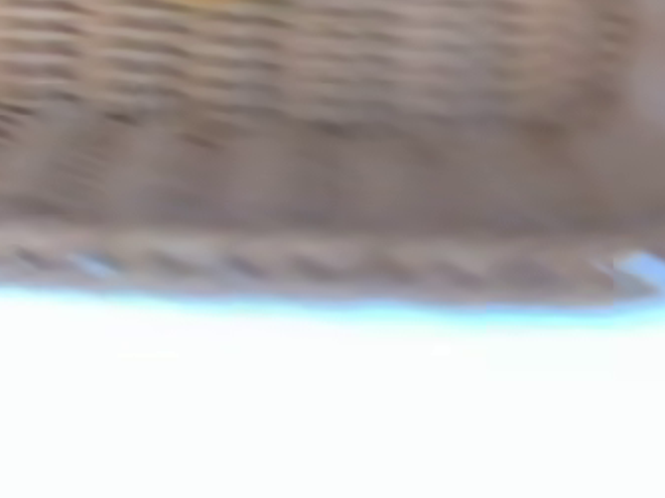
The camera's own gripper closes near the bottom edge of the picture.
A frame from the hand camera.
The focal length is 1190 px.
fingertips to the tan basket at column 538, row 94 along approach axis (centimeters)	18
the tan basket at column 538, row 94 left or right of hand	right
